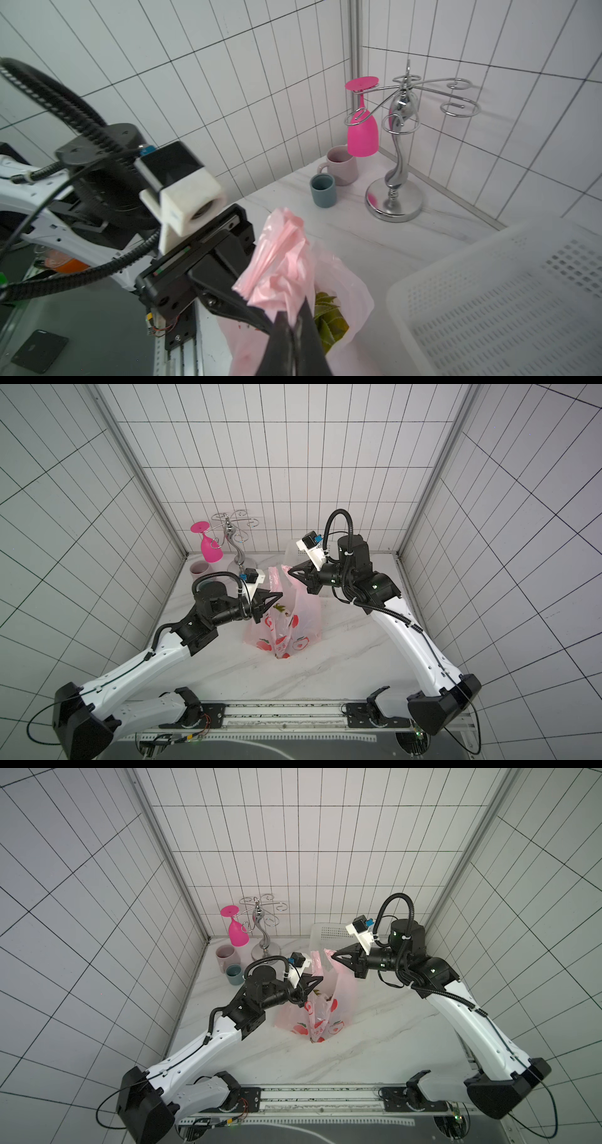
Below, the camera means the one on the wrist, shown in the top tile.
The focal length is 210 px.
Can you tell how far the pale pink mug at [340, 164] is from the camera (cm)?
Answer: 63.8 cm.
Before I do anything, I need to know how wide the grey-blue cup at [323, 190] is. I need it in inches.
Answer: 2.8 in.
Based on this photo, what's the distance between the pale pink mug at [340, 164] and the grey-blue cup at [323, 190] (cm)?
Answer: 10.4 cm.
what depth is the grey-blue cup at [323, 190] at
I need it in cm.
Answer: 59.6 cm.
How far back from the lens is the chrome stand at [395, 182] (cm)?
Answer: 53.8 cm.
